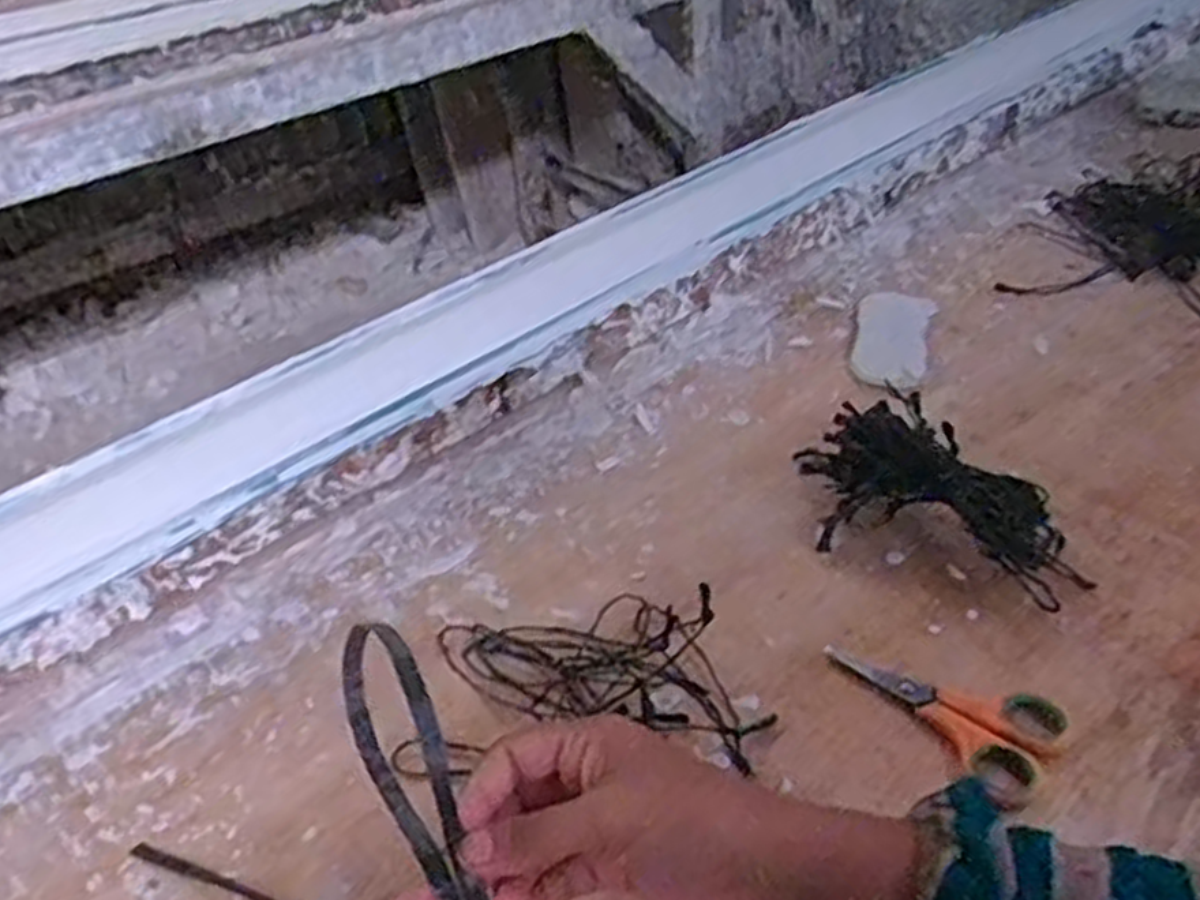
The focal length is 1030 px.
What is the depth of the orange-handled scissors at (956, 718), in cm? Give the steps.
Opposite edges: (828, 646), (1024, 807)
Actual size across the view ≈ 12.2 cm
Apparent size = √((1024 - 828)² + (807 - 646)²) = 254 px
Distance = focal length · actual size / apparent size = 1030 · 12.2 / 254 = 49.5 cm
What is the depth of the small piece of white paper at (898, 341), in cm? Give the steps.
Opposite edges: (896, 291), (879, 388)
Actual size across the view ≈ 7.0 cm
Apparent size = √((896 - 879)² + (388 - 291)²) = 98 px
Distance = focal length · actual size / apparent size = 1030 · 7.0 / 98 = 73.6 cm
